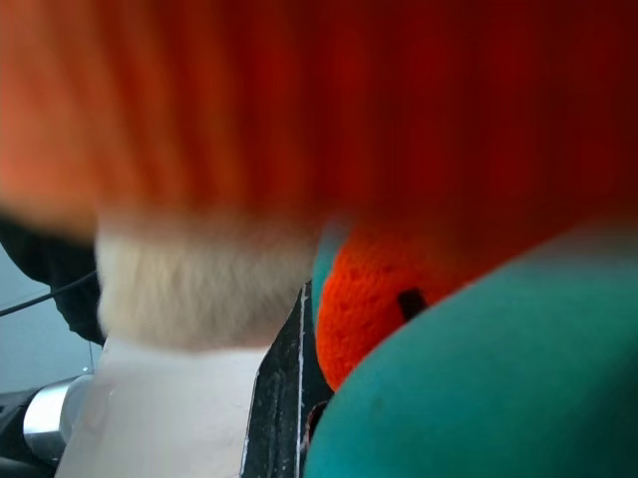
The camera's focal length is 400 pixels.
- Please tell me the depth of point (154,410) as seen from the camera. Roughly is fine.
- ~26 centimetres
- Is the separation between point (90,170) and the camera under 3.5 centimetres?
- nope
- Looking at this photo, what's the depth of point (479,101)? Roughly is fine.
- ~5 centimetres
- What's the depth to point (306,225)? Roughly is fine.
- ~7 centimetres
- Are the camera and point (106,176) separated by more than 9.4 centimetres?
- nope
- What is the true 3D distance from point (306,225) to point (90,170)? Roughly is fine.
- ~4 centimetres
